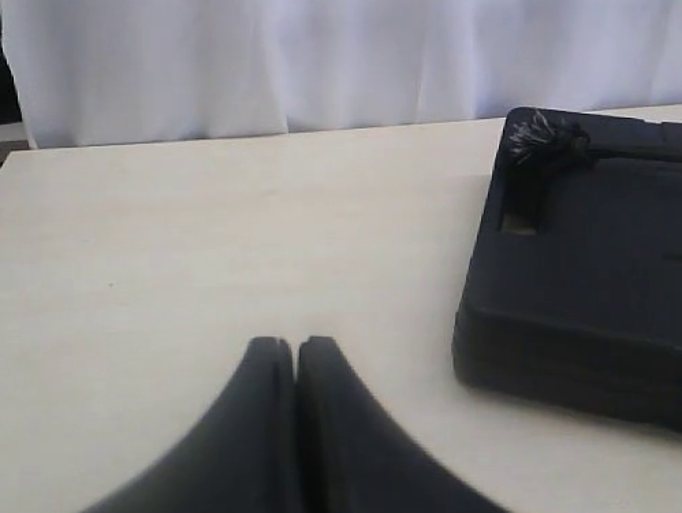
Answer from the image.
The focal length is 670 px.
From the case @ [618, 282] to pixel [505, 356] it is 72 mm.
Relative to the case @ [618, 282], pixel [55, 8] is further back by 203 mm.
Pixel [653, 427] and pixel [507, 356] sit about 81 mm from each other.
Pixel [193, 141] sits 654 mm from the camera.
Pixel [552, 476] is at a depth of 332 mm.
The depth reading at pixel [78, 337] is 412 mm.
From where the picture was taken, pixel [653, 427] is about 358 mm away.
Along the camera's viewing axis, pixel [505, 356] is 356 mm out.
